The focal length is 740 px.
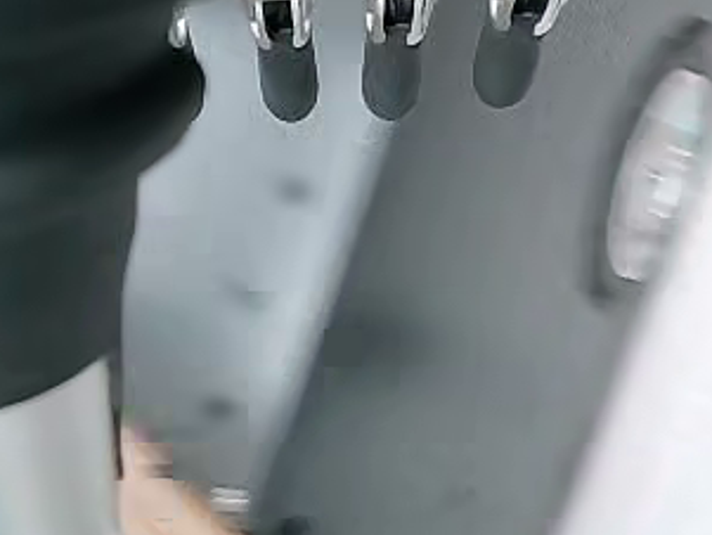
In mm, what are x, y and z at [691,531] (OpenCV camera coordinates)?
(245, 194, 569)

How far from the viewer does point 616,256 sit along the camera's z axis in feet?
1.77

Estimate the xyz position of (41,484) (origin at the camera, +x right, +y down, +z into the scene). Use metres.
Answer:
(-0.031, 0.021, 0.069)

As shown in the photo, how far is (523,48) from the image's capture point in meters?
0.16

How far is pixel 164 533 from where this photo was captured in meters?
0.27

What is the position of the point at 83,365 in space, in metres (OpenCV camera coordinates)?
(-0.026, 0.009, 0.068)

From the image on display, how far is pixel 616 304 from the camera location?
0.57 metres

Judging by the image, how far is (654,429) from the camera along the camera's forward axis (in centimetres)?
59.2

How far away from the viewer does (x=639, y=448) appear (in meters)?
0.59

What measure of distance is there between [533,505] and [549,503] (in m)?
0.03

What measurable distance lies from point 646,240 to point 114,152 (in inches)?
22.03

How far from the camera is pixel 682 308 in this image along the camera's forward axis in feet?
1.95

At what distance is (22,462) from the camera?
0.07 m

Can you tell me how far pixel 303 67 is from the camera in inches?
7.06

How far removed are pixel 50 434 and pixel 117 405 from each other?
0.01 metres
